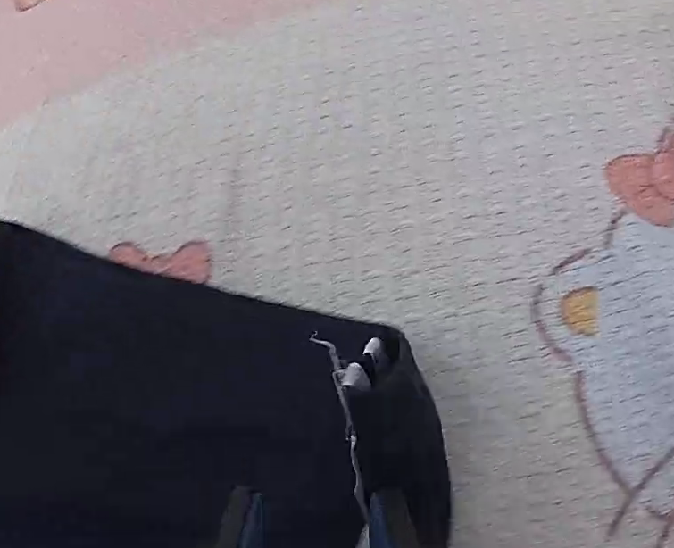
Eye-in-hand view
The point at <646, 469> vs the point at <575, 45>, which is nearer the lens?
the point at <646, 469>
Between the point at <94, 332> and the point at <357, 93>, how far is it in inches?
4.6 inches
For the point at <332, 202> and the point at <633, 311>, which is farther from the camera?
the point at <332, 202>
What is the depth value of the point at <94, 332> in inches?
6.7 inches
So how far away from us is the point at <357, 93> in this picture in inches?
6.7 inches
Based on this photo, what's the distance between the point at <332, 202> and the point at <640, 50> in inches?
4.4 inches
